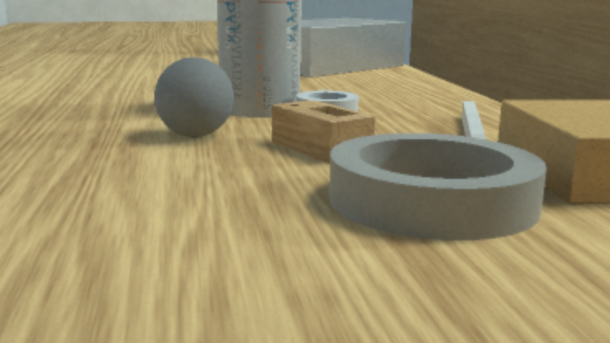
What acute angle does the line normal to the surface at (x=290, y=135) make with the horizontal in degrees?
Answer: 0 deg.
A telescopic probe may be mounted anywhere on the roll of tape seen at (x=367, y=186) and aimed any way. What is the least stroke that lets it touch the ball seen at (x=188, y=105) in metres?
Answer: 0.117 m.
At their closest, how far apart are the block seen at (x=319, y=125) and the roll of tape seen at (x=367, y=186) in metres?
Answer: 0.030 m.
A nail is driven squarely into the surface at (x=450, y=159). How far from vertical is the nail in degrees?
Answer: 90 deg.
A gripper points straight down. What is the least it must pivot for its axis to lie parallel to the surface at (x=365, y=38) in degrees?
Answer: 0 deg.
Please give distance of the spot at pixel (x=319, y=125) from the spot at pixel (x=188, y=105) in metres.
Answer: 0.093 m.
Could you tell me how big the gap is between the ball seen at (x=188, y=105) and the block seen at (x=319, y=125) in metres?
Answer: 0.030 m.
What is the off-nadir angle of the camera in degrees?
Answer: 74 deg.
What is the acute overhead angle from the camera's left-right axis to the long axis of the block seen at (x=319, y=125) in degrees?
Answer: 54 deg.
